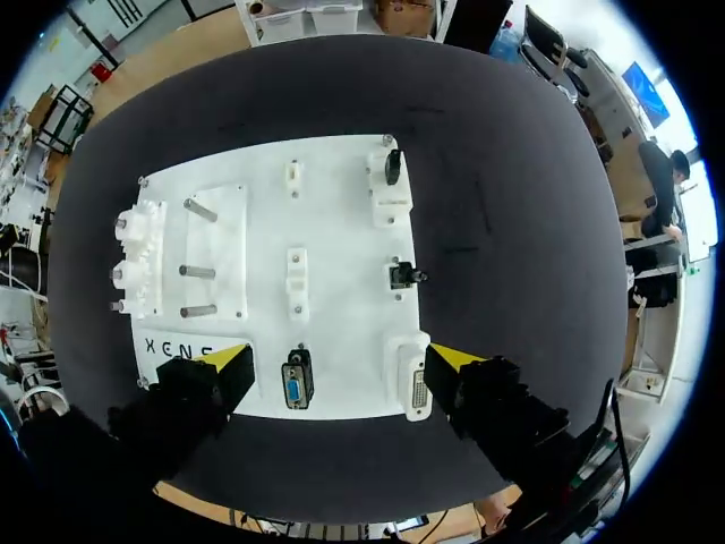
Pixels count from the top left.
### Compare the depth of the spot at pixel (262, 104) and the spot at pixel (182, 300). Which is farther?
the spot at pixel (262, 104)

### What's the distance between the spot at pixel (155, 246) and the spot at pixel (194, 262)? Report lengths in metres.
0.056 m

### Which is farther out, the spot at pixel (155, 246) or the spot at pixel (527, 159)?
the spot at pixel (527, 159)

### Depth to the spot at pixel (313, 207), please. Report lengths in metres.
0.194 m

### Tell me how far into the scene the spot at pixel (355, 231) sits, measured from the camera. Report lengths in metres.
0.192 m

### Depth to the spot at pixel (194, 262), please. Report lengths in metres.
0.182 m

